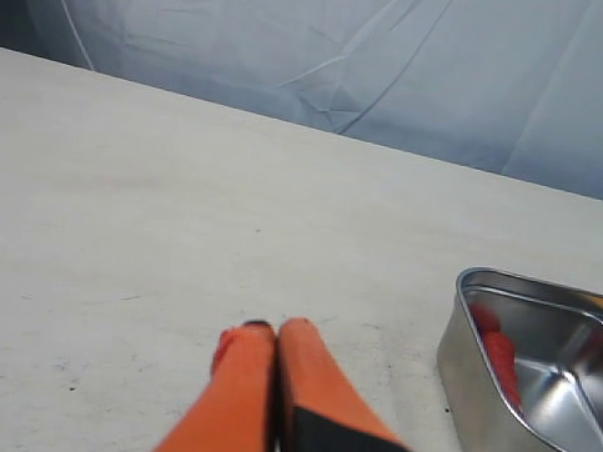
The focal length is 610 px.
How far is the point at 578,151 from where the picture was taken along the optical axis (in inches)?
31.73

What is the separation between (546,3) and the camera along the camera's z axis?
2.306 feet

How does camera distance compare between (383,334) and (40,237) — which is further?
(383,334)

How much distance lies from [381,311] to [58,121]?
1.073ft

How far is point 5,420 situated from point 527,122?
0.686m

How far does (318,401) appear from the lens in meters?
0.087

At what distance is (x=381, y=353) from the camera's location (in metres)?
0.415

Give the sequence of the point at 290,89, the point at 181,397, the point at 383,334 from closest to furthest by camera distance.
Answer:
the point at 181,397
the point at 383,334
the point at 290,89

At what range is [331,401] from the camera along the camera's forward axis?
0.286 feet

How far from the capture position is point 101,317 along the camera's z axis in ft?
1.189

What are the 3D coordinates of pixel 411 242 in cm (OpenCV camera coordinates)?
(9.7, 1.5, 55.2)

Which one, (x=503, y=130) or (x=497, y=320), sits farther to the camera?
(x=503, y=130)

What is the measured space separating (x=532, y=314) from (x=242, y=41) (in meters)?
0.443

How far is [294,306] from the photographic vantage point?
427mm

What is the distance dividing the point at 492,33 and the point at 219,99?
32.8 centimetres

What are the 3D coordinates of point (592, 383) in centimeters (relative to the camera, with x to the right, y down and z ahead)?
(19.7, 10.7, 43.7)

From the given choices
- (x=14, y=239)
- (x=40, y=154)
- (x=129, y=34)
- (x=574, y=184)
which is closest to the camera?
(x=14, y=239)

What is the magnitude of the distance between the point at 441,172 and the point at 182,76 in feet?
1.056

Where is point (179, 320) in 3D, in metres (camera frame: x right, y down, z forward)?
(-0.076, 0.059, 0.381)

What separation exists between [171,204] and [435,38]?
1.325ft

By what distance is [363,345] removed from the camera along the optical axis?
416mm

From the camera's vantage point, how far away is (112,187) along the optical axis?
0.479 m

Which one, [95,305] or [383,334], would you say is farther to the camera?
[383,334]
